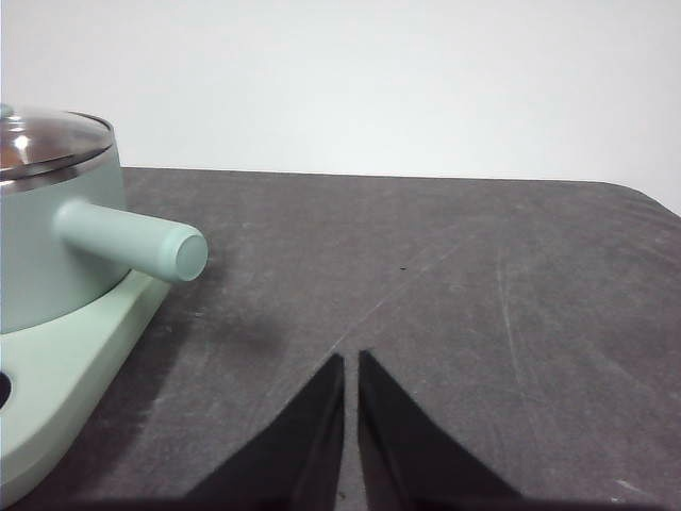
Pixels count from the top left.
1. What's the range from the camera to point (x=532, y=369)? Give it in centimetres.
roughly 34.6 cm
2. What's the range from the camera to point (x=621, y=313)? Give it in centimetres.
roughly 41.7 cm
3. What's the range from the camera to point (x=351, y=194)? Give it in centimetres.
roughly 65.7 cm
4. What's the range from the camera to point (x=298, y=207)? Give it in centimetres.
roughly 60.5 cm
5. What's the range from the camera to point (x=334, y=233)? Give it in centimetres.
roughly 54.0 cm
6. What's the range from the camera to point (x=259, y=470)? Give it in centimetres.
roughly 7.2 cm
